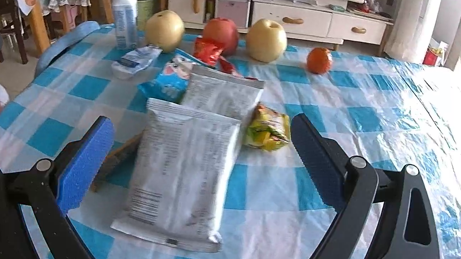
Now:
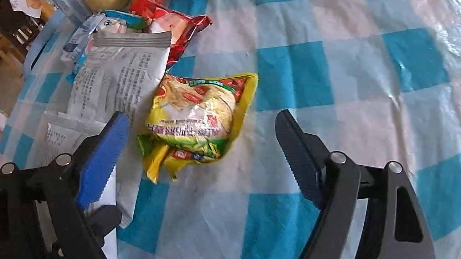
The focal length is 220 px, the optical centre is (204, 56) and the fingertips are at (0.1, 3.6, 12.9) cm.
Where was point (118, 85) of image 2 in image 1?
[232, 101]
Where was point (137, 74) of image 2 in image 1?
[245, 98]
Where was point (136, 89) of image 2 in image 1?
[244, 105]
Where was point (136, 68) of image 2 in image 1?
[244, 94]
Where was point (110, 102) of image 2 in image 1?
[223, 109]
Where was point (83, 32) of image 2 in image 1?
[141, 56]
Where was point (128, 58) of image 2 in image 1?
[237, 88]
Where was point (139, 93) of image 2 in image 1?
[246, 108]
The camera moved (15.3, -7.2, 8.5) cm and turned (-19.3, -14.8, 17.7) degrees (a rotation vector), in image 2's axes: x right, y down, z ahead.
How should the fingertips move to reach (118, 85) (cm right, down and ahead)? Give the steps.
Same point in image 1: (232, 101)
Lens distortion: small
With the camera's turn undone = (232, 101) rotated by (19.3, 14.8, -17.7) degrees = (294, 7)
Disparity in x = 294 - 118 = 176 px
Pixels from centre = 294 - 204 = 90 px
Depth = (focal length × move right - pixels from centre × move ahead) / disparity = (220 × 15.3 - 90 × 8.5) / 176 = (3366 - 765) / 176 = 2601 / 176 = 14.8 cm
Right of the camera ≈ -6.1 cm
Down from the camera ≈ 2.1 cm
From the fingertips = (right, down, depth) - fingertips = (-6.1, 2.1, 14.8) - (0.1, 3.6, 12.9) = (-6.2, -1.5, 1.9) cm
Is that point where the fingertips would close? no
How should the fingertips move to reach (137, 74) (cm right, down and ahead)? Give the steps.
Same point in image 1: (245, 98)
Lens distortion: small
With the camera's turn undone = (245, 98) rotated by (19.3, 14.8, -17.7) degrees = (308, -1)
Disparity in x = 308 - 137 = 171 px
Pixels from centre = 308 - 204 = 104 px
Depth = (focal length × move right - pixels from centre × move ahead) / disparity = (220 × 15.3 - 104 × 8.5) / 171 = (3366 - 884) / 171 = 2482 / 171 = 14.5 cm
Right of the camera ≈ -4.6 cm
Down from the camera ≈ 1.3 cm
From the fingertips = (right, down, depth) - fingertips = (-4.6, 1.3, 14.5) - (0.1, 3.6, 12.9) = (-4.7, -2.3, 1.6) cm
Is that point where the fingertips would close? no
